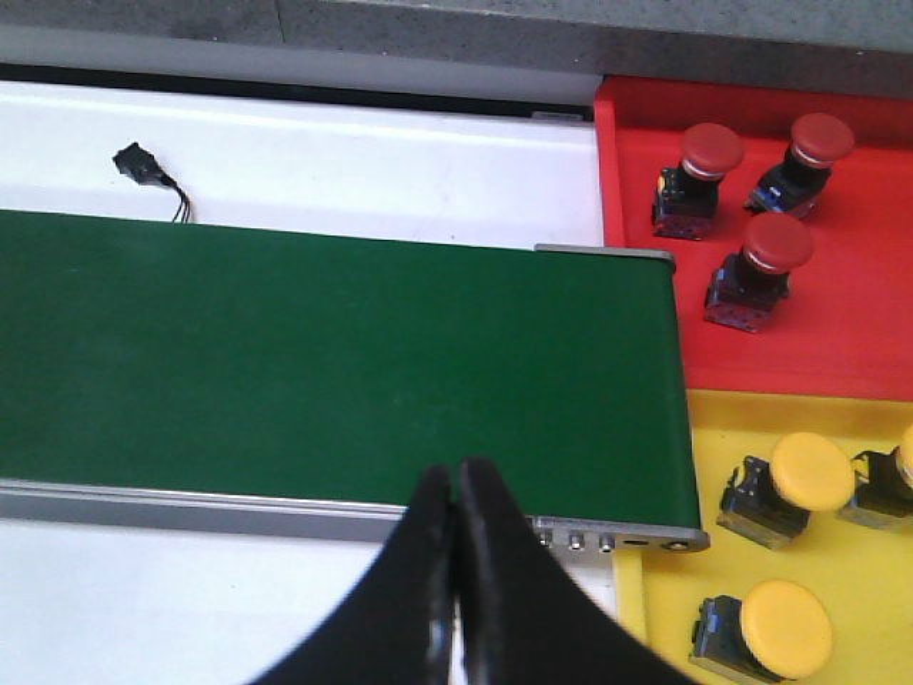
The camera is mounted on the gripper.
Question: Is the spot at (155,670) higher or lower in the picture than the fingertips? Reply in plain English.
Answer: In the picture, the spot at (155,670) appears lower than the fingertips.

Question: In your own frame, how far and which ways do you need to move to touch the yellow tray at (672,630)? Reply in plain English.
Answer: 10.7 cm to the right, 19.4 cm down and 17.6 cm forward from the fingertips.

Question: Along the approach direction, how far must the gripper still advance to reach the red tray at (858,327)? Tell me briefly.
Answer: Roughly 31.8 cm.

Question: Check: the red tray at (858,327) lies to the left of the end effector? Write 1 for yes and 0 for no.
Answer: 0

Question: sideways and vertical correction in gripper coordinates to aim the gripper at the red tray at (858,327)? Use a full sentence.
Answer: Move the gripper 25.7 cm to the right and 8.7 cm down.

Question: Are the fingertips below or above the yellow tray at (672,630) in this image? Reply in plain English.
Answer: The fingertips appear above the yellow tray at (672,630) in the image.

